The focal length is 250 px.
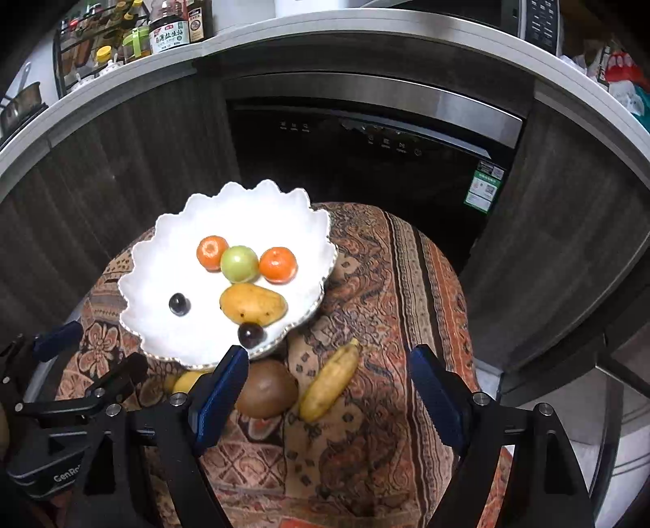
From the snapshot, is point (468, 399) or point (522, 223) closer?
point (468, 399)

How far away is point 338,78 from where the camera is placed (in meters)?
0.310

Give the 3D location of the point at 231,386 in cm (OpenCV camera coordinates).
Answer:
(-3.9, 4.3, 8.9)

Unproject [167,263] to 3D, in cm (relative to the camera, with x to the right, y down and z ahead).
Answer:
(-23.5, -2.3, 31.1)

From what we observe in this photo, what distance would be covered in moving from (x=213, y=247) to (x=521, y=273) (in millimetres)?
533

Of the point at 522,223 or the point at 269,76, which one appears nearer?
the point at 522,223

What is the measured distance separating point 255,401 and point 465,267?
1.482ft

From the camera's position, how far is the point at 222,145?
0.546m

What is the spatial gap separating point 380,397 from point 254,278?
0.686 feet

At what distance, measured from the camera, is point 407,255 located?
34.9 centimetres

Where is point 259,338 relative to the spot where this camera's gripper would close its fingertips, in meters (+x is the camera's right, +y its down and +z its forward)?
(-0.070, 0.023, 0.111)

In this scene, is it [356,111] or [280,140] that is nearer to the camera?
[356,111]

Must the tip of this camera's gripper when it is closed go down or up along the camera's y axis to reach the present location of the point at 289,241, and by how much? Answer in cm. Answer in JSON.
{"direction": "up", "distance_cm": 8.8}

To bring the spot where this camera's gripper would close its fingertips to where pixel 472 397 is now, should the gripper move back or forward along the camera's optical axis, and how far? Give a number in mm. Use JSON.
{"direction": "back", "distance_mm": 59}

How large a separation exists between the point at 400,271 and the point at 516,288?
299 millimetres

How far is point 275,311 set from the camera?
261mm

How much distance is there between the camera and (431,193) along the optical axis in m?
0.389

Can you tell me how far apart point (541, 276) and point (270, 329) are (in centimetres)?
48.4

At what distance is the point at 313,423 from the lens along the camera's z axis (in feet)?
0.700

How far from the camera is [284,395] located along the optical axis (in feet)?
0.666

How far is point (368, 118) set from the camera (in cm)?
35.0

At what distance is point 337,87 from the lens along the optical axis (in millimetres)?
324

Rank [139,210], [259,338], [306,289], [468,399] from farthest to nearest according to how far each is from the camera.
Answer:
[139,210] > [306,289] > [259,338] > [468,399]

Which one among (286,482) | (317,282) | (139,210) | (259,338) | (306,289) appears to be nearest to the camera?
(286,482)

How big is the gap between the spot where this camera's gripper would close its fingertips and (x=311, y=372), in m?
0.131

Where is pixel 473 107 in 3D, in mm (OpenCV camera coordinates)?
(202, -239, 243)

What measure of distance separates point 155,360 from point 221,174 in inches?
21.10
